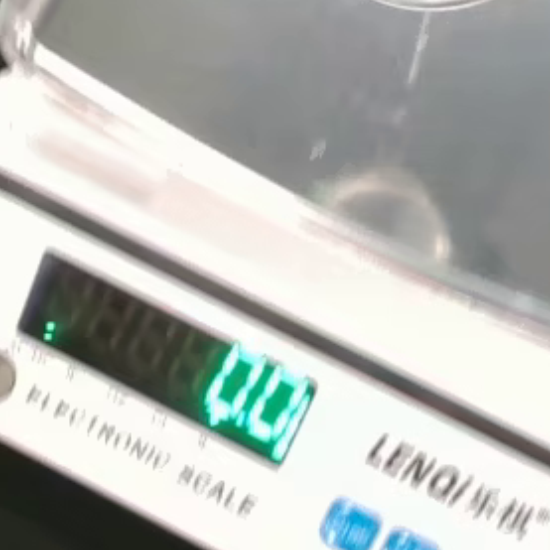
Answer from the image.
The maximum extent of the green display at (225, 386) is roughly 8 centimeters.
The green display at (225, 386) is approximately 2 centimeters in width.
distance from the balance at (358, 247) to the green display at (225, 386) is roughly 5 centimeters
